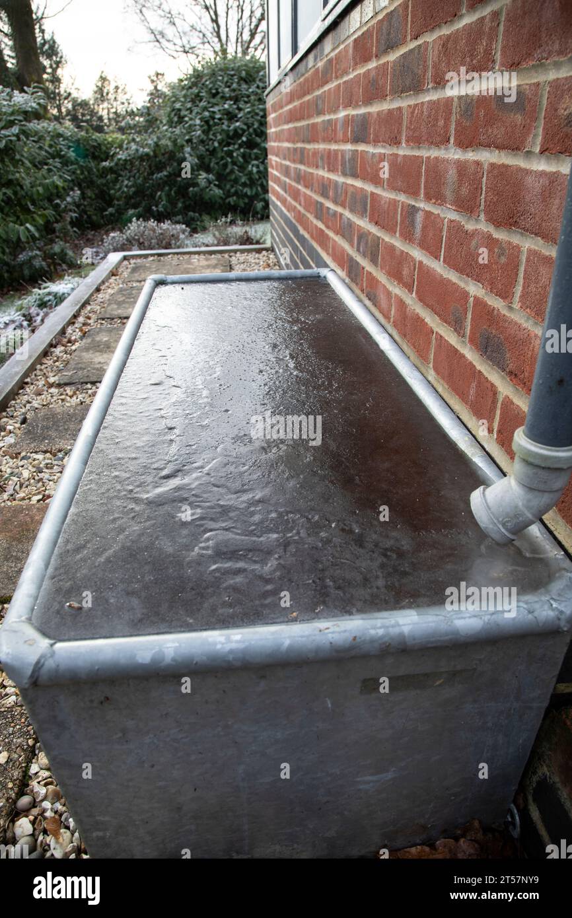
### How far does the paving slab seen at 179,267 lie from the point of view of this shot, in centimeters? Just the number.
285.0

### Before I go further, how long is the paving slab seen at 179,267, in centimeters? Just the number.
38.6

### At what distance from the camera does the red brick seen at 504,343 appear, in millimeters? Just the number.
959

